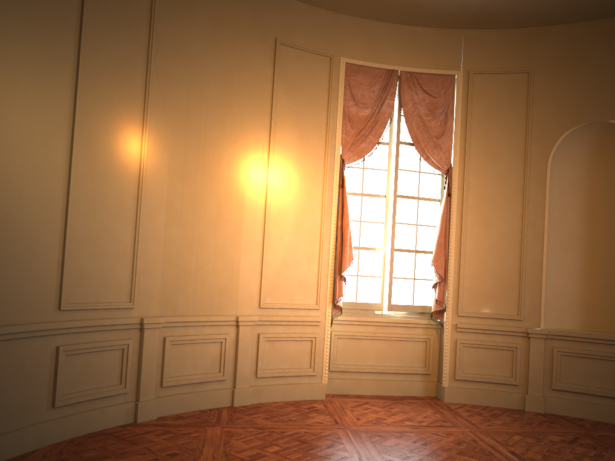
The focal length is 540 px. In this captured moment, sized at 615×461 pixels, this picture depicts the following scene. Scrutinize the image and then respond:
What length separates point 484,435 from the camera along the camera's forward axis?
4587mm

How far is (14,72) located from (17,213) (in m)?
0.92

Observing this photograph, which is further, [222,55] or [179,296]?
[222,55]

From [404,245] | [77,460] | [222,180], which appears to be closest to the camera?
[77,460]

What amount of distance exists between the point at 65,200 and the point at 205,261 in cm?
147

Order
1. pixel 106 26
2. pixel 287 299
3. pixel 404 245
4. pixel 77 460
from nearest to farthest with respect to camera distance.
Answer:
pixel 77 460 → pixel 106 26 → pixel 287 299 → pixel 404 245

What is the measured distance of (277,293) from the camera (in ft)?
18.4

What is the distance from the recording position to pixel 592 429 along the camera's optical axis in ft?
16.2

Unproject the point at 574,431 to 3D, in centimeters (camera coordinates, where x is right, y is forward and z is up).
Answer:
(251, 486, -189)

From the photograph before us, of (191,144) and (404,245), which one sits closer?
(191,144)

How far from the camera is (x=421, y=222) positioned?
622 cm

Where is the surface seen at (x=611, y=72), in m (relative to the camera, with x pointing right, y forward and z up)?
(3.22, 5.63, 1.67)

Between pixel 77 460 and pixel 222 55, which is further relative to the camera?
pixel 222 55

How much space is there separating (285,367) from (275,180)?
6.44ft

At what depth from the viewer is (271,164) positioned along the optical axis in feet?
18.4

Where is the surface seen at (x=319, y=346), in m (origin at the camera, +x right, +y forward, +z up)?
(0.13, 5.75, -1.26)

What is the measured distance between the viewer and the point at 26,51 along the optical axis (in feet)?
12.2

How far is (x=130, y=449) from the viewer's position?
152 inches

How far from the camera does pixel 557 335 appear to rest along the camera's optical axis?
559 cm

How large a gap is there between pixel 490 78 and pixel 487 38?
47cm

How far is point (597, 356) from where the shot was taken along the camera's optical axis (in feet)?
17.7

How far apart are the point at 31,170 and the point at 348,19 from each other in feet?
12.6

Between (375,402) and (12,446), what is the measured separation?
11.3ft
